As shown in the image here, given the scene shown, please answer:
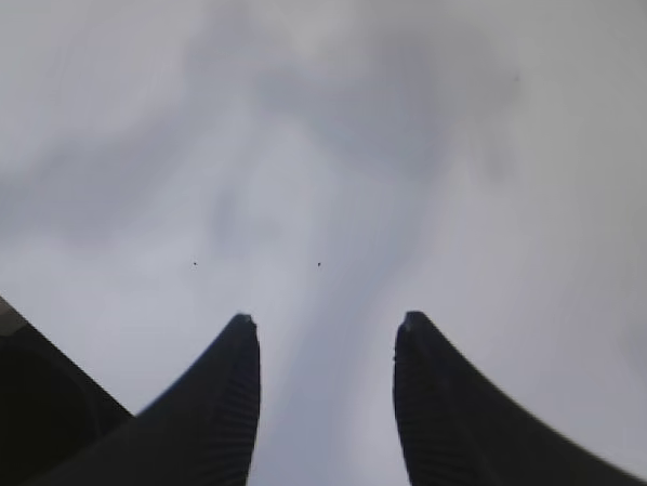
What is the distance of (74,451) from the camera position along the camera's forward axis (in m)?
0.523

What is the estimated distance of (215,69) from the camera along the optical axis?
14.14 inches

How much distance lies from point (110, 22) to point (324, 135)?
0.548 feet

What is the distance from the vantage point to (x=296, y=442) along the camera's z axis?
358 millimetres

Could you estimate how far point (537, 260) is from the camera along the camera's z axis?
0.349 m

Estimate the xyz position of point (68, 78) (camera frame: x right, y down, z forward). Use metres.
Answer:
(-0.175, -0.113, 0.365)

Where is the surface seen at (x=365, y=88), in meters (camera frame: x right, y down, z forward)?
(0.028, -0.105, 0.354)

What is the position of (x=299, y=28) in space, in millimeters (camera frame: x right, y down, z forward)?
(-17, -146, 356)

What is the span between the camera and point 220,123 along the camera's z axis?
359 mm

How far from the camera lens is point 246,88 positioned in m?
0.358

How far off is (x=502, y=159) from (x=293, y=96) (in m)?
0.146

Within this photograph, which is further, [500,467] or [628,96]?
[628,96]

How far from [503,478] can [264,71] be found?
1.094 feet

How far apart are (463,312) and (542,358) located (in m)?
0.058

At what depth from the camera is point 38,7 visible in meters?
0.365

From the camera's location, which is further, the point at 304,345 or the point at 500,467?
the point at 304,345

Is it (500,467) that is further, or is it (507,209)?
(507,209)

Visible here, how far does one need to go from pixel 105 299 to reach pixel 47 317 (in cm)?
4.2

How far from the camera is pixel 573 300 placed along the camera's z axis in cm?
34.8

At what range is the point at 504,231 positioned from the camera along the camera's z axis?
0.350 m

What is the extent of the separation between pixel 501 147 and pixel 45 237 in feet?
1.027
